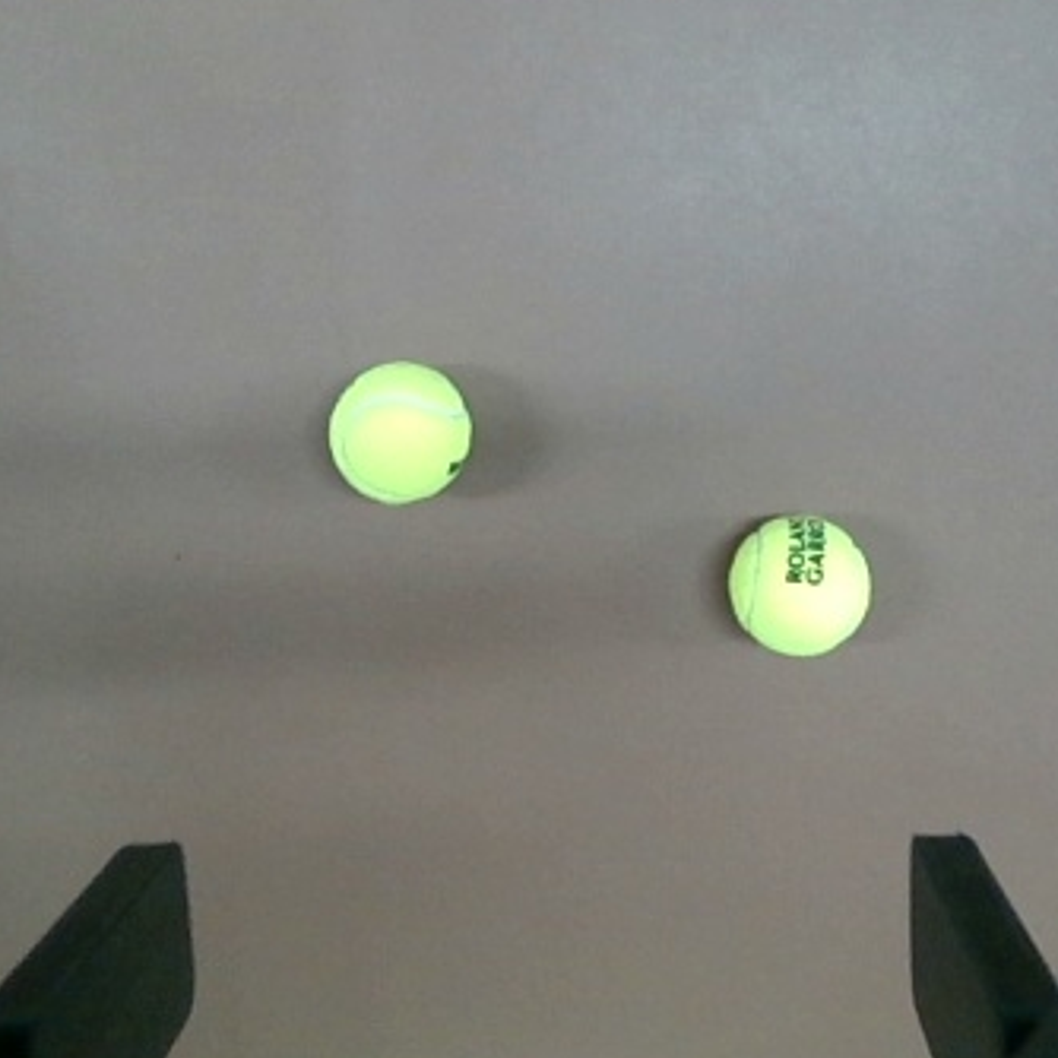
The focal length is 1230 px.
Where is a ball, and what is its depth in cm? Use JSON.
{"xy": [796, 574], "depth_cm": 58.0}
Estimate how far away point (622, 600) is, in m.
0.644
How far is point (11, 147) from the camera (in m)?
0.614
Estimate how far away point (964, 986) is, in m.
0.126
